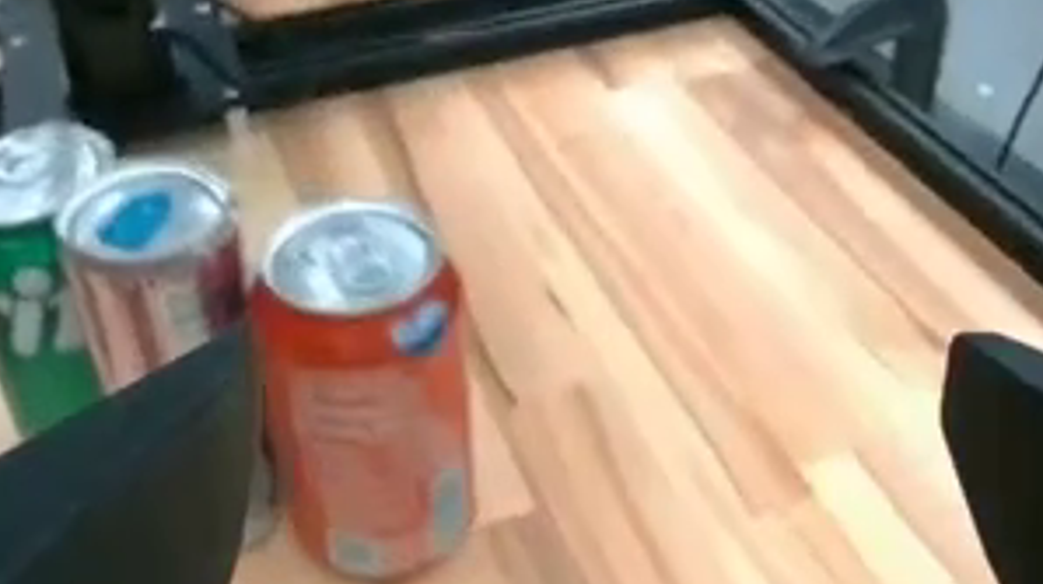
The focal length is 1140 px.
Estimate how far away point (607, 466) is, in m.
0.425
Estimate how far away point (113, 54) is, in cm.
58.6
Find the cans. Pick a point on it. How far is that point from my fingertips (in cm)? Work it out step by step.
Where the fingertips would meet: pixel (620, 376), depth ≈ 10.9 cm
Cans: pixel (362, 386), depth ≈ 32.4 cm
Forward = object depth - fingertip depth = 32.4 - 10.9 = 21.5 cm
Right of the fingertips ≈ -5.3 cm
Down from the fingertips ≈ 4.0 cm
Total distance = sqrt(forward^2 + right^2 + down^2) = sqrt(21.5^2 + (-5.3)^2 + 4.0^2) = 22.5 cm
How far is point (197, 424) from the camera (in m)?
0.089
